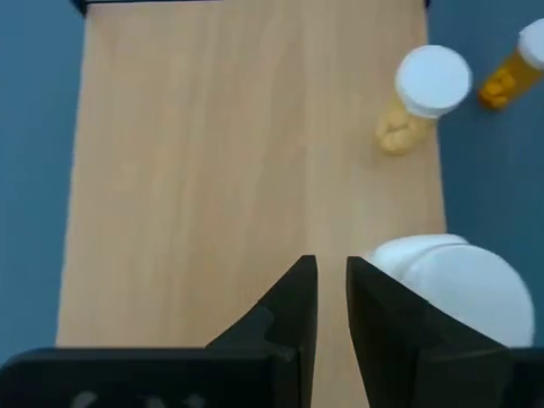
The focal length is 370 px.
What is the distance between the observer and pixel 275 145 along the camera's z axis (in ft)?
0.642

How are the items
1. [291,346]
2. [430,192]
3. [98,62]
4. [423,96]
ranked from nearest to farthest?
1. [291,346]
2. [423,96]
3. [430,192]
4. [98,62]

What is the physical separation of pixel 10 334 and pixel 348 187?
0.219 metres

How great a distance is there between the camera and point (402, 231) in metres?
0.181

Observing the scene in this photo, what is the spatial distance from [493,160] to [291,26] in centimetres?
15.3

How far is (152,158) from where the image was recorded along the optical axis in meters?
0.199

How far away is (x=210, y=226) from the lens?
0.625 feet

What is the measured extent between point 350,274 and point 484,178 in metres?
0.182

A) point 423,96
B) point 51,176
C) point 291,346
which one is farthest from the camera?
point 51,176

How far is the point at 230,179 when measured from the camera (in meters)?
0.194

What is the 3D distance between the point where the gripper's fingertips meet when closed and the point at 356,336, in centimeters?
2.2

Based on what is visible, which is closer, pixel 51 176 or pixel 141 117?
pixel 141 117

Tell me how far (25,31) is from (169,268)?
21.2 cm

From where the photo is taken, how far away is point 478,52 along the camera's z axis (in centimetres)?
24.3

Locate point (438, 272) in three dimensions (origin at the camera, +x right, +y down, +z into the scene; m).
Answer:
(0.046, 0.019, 0.099)

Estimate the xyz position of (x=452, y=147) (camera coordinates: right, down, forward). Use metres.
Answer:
(0.119, -0.037, 0.232)

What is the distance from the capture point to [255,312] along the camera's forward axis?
0.070 metres

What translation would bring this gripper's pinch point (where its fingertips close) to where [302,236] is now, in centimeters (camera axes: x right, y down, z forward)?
(-0.3, -0.4, 7.8)

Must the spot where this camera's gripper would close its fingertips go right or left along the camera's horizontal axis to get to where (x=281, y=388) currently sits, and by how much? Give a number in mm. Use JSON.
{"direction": "left", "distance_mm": 17}

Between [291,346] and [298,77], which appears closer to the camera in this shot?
[291,346]

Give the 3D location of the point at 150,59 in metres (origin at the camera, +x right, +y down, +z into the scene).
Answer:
(-0.068, -0.081, 0.210)

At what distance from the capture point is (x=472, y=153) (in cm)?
23.1

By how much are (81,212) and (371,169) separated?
15.2cm

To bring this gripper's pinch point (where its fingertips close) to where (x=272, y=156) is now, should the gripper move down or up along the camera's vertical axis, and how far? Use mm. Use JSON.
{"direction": "up", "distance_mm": 45}

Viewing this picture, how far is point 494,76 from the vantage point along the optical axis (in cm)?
21.9

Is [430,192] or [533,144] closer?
[430,192]

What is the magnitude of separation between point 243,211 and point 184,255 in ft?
0.121
